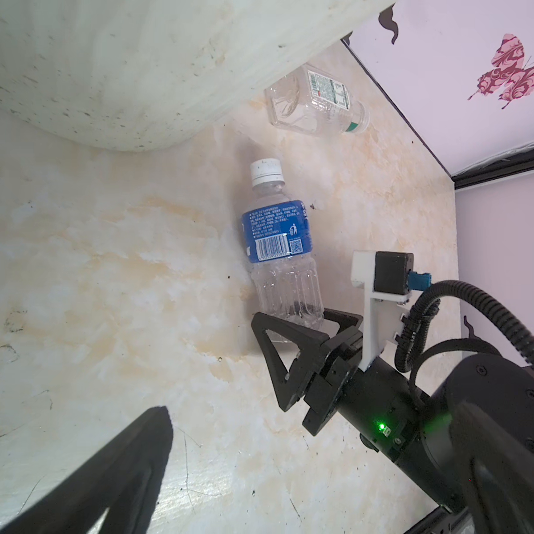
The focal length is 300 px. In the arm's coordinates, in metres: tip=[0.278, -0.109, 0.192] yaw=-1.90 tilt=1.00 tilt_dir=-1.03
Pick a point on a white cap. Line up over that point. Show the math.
White cap: at (264, 167)
Where the gripper would land: (128, 372)
Offset right in the picture ≈ 0.090 m
Offset up in the picture ≈ 0.176 m
Picture right, in the arm's axes = (cos(yaw), sin(yaw)) = (cos(-1.90), sin(-1.90)) = (-0.323, -0.946)
Picture up, in the arm's axes = (-sin(yaw), cos(yaw)) = (0.946, -0.323)
Move = offset right × picture right + offset up × picture up = 0.090 × (-0.323, -0.946) + 0.176 × (0.946, -0.323) = (0.137, -0.142) m
Target = tip + move = (0.278, -0.109) + (0.137, -0.142) = (0.415, -0.251) m
Distance to move = √(0.137² + (-0.142)²) = 0.197 m
Lined up before the move (within 0.02 m)? 0.197 ≥ 0.02, so no
